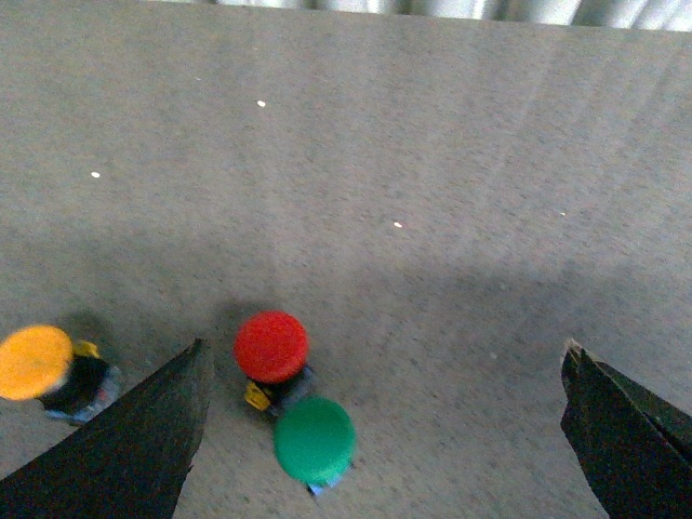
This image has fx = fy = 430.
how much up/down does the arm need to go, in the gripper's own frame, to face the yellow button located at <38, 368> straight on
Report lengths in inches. Down: 3.0 inches
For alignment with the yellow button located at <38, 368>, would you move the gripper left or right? Left
